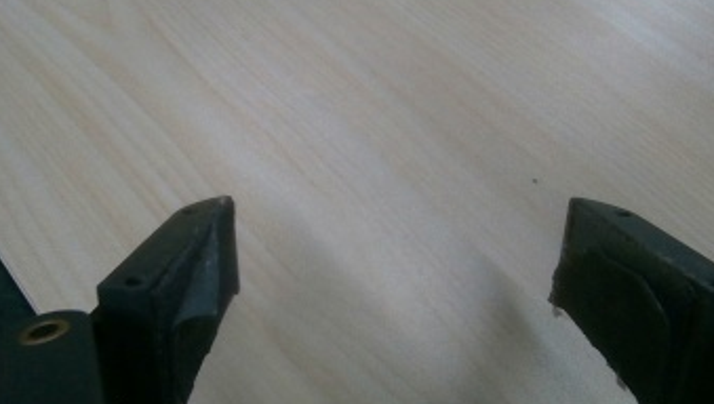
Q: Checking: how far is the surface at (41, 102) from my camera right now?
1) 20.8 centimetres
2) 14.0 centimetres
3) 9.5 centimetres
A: 2
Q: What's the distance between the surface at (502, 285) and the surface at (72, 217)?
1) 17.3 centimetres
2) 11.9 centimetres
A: 2
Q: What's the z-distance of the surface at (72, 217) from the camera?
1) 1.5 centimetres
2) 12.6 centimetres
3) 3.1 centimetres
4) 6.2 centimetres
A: 2
